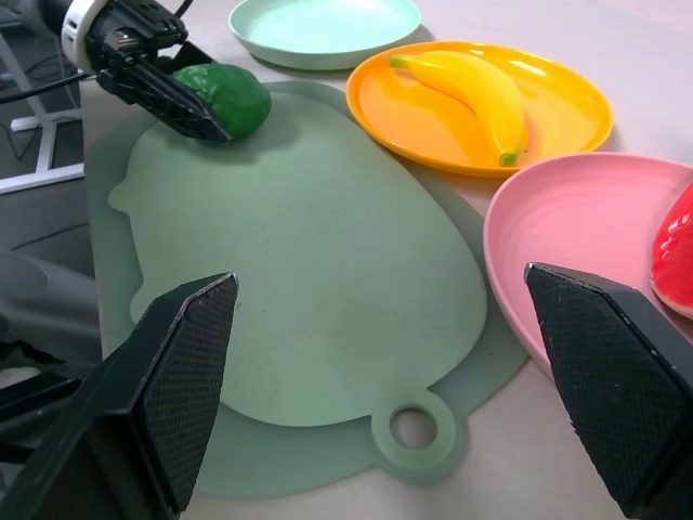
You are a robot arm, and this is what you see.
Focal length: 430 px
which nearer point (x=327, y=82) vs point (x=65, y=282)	point (x=327, y=82)
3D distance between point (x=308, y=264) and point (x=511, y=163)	16 cm
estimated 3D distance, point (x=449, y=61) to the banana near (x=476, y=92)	4 cm
